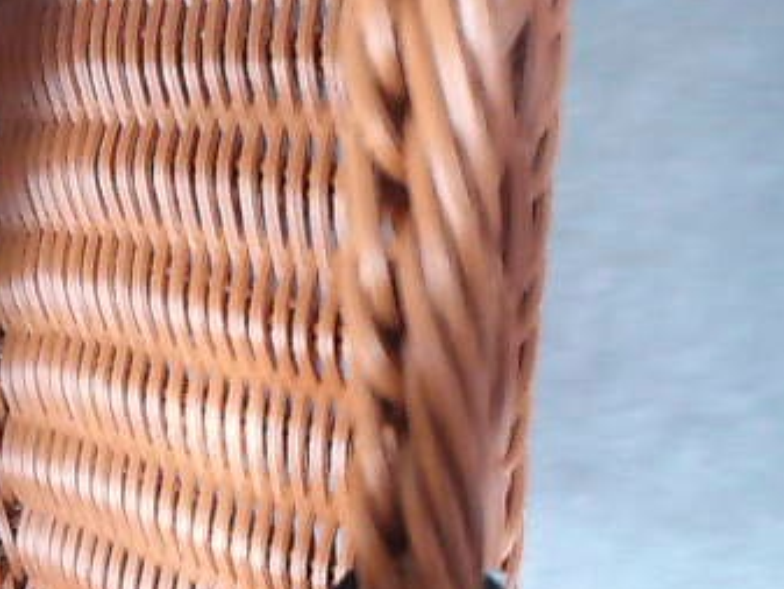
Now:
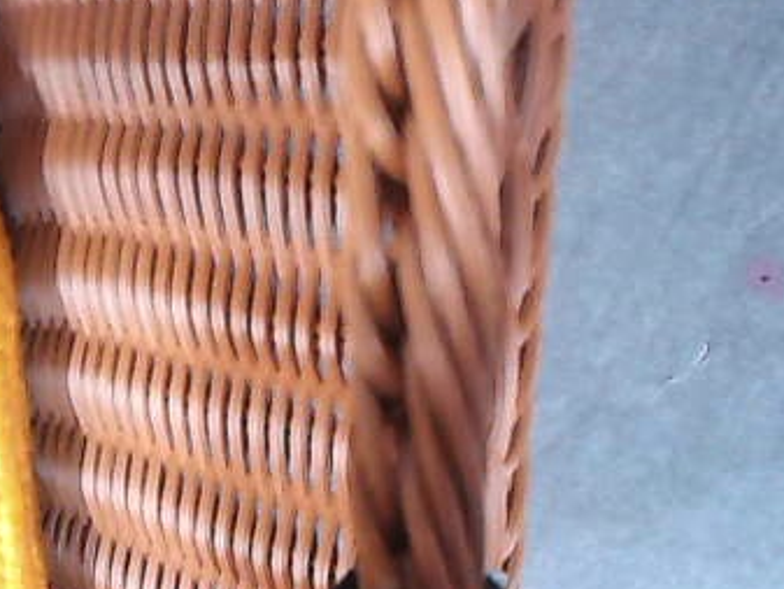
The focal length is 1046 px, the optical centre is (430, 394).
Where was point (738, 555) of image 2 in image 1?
out of view
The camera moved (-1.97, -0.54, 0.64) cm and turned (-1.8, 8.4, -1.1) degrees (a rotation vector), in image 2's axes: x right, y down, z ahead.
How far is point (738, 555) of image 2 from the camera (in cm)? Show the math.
Match in image 1: out of view, so can't triangulate
Depth ≈ 31.6 cm
